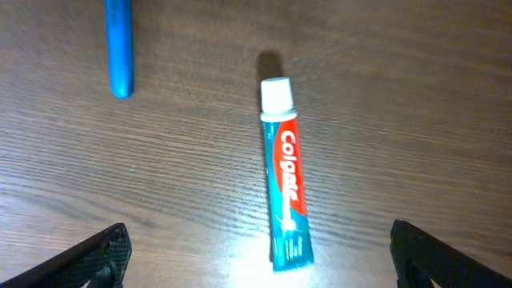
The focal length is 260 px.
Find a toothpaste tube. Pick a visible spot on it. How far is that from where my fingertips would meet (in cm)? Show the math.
Where the fingertips would meet: at (253, 238), depth: about 9.5 cm
Toothpaste tube: at (292, 251), depth: about 18.5 cm
Ahead = object depth - fingertip depth = 18.5 - 9.5 = 9.0 cm
Right of the fingertips: about 2.8 cm
Down from the fingertips: about 4.3 cm
Straight-line distance = sqrt(ahead^2 + right^2 + down^2) = sqrt(9.0^2 + 2.8^2 + 4.3^2) = 10.4 cm
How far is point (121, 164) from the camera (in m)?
0.172
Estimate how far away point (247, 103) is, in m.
0.167
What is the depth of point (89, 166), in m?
0.171
